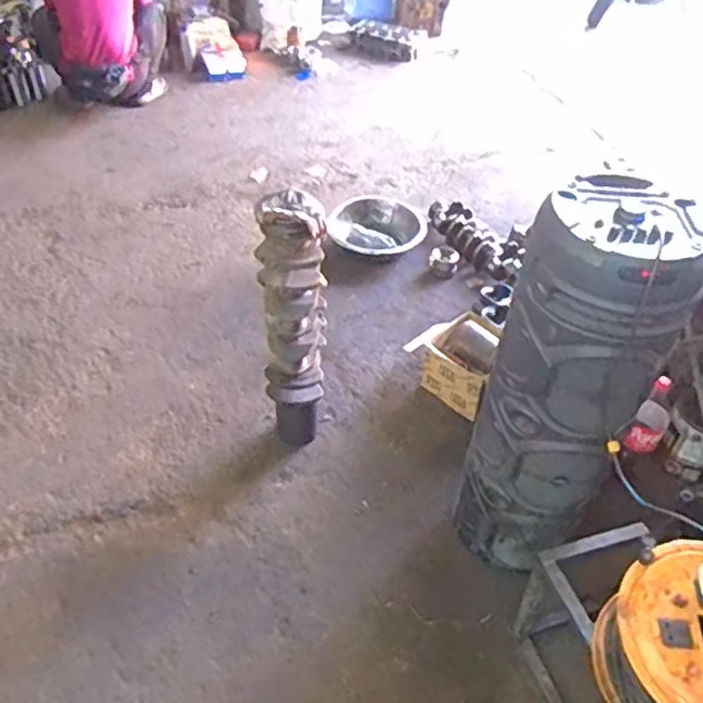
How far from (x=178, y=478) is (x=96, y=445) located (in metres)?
0.24

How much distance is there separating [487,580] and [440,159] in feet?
6.02

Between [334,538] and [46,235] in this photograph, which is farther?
[46,235]

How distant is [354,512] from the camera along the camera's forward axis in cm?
167.0

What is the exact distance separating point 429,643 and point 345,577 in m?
0.23

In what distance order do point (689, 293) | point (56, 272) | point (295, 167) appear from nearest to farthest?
point (689, 293), point (56, 272), point (295, 167)

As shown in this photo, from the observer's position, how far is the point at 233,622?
4.830ft

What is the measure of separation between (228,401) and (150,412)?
213 millimetres

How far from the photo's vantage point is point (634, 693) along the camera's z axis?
1.06m

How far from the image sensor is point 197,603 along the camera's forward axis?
1.49 meters

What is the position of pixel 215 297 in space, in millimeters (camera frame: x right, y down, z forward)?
(-436, -174, 2106)

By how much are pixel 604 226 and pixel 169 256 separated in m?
1.64

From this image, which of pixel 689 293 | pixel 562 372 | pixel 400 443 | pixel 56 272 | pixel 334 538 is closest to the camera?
pixel 689 293

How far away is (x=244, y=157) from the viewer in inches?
106.67

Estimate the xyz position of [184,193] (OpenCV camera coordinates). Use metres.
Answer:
(-0.649, -0.616, 2.551)

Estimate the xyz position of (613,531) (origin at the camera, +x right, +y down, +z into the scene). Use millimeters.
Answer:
(492, 337, 1286)

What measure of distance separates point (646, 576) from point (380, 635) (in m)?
0.64

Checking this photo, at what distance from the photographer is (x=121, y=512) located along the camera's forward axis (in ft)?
5.33

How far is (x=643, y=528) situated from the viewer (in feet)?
4.19

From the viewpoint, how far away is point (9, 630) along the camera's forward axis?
56.81 inches

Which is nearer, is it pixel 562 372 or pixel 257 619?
pixel 562 372

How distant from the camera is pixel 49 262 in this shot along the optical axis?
7.209 feet
